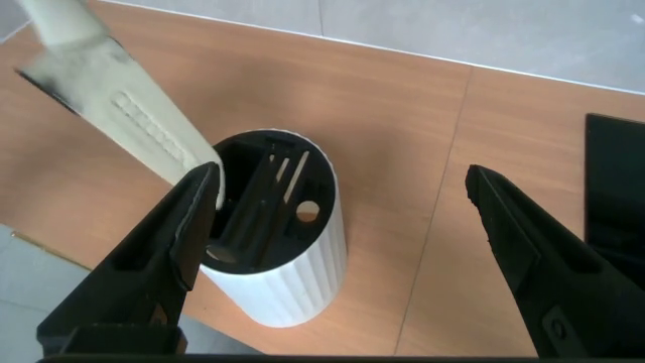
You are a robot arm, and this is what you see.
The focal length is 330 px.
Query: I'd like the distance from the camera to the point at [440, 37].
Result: approximately 60.4 cm
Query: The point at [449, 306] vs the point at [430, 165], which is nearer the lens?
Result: the point at [449, 306]
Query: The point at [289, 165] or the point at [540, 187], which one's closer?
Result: the point at [289, 165]
